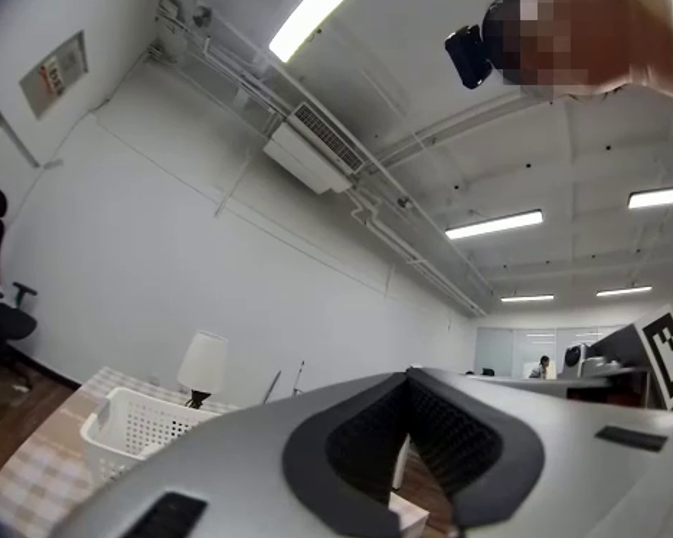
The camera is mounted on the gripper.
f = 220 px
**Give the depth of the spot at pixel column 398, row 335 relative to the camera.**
Maybe 331 centimetres.

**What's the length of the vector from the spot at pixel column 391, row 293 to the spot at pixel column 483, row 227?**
About 174 centimetres, straight-line.

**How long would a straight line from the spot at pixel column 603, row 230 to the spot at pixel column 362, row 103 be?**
roughly 378 centimetres

